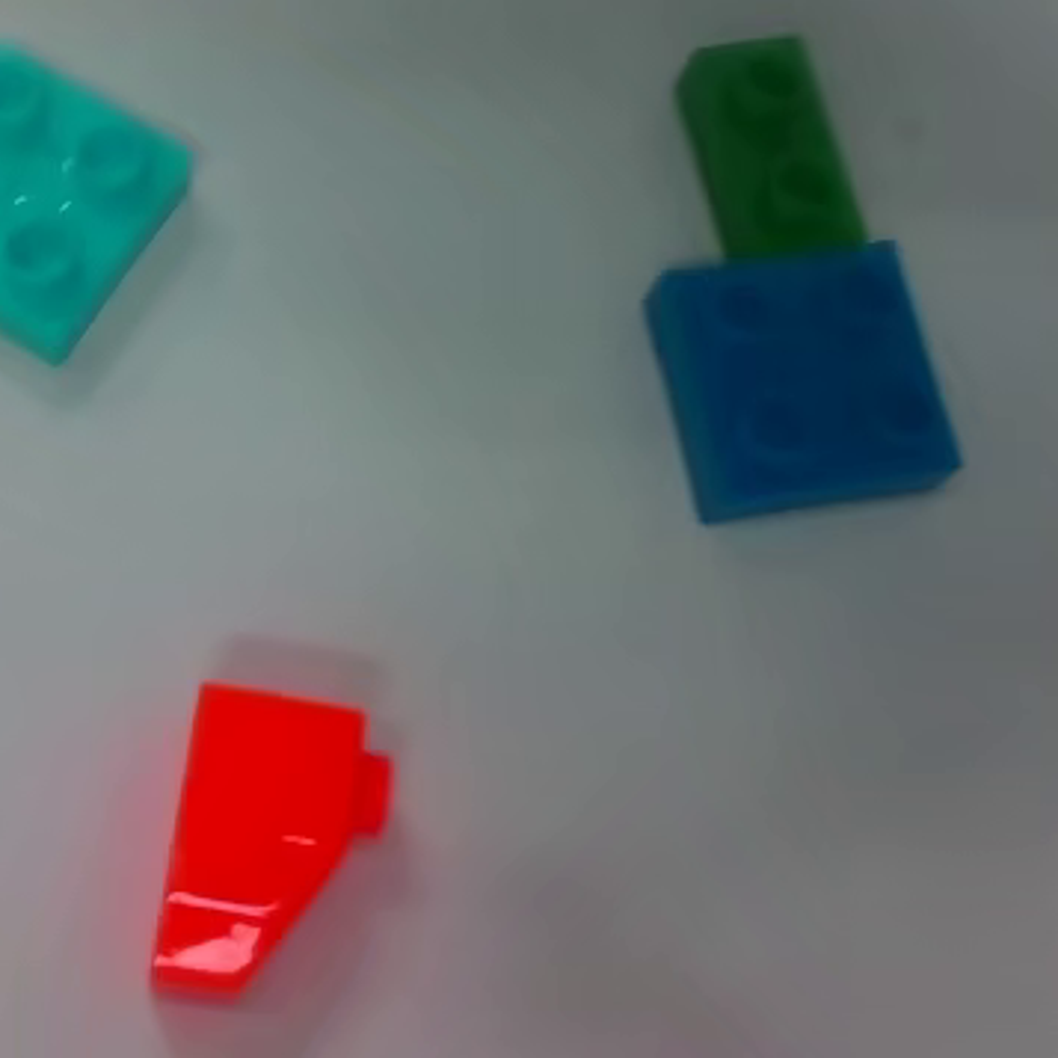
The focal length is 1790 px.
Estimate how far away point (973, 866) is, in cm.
21.3
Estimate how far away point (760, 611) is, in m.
0.223
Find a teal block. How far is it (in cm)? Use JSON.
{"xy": [25, 197], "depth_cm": 22.4}
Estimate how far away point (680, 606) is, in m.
0.222
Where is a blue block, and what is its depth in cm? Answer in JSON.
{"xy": [807, 377], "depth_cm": 22.4}
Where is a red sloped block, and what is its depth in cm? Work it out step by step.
Pixel: (262, 834)
Edge pixels: (251, 981), (303, 698)
Apparent size = sqrt((303 - 251)^2 + (981 - 698)^2) = 288 px
Actual size: about 3.0 cm
Depth = focal length * actual size / apparent size = 1790 * 3.0 / 288 = 18.6 cm
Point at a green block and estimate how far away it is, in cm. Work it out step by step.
Pixel: (769, 146)
Edge pixels: (731, 42), (799, 254)
Apparent size = sqrt((799 - 731)^2 + (254 - 42)^2) = 223 px
Actual size: about 3.0 cm
Depth = focal length * actual size / apparent size = 1790 * 3.0 / 223 = 24.1 cm
